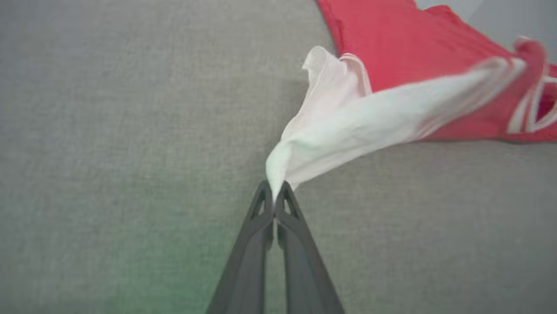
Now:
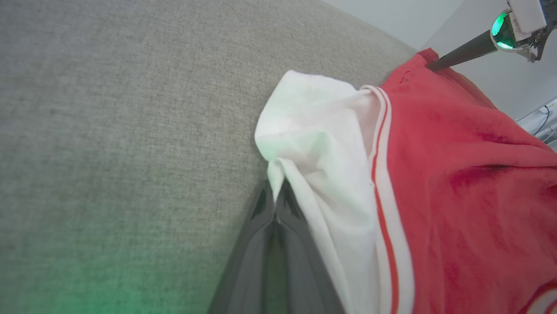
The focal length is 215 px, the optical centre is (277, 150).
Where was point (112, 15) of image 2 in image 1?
[251, 63]
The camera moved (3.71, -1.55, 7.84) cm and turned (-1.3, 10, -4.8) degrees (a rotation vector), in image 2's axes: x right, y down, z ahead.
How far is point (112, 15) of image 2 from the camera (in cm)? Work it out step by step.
Same point in image 1: (251, 63)
Lens distortion: too large to triangulate
Depth by eye ≈ 10.9 cm
